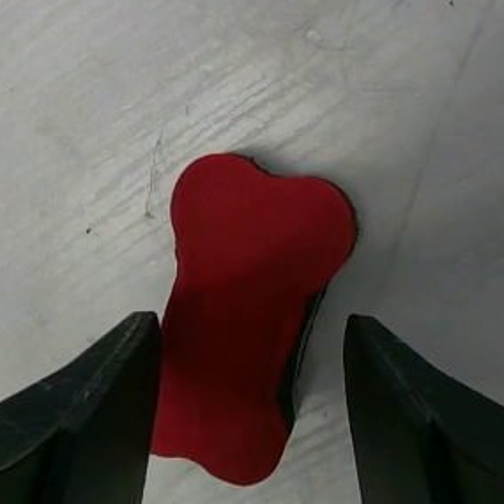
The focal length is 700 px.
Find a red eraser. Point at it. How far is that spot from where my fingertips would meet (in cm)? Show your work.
Where the fingertips would meet: at (239, 320), depth: about 14.9 cm
Red eraser: at (262, 239), depth: about 14.8 cm
Ahead = object depth - fingertip depth = 14.8 - 14.9 = -0.1 cm
Right of the fingertips: about 0.5 cm
Down from the fingertips: about -1.7 cm
Distance = sqrt(ahead^2 + right^2 + down^2) = sqrt((-0.1)^2 + 0.5^2 + (-1.7)^2) = 1.8 cm
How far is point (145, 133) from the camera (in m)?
0.167
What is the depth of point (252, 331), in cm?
15.2
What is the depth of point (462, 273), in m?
0.156
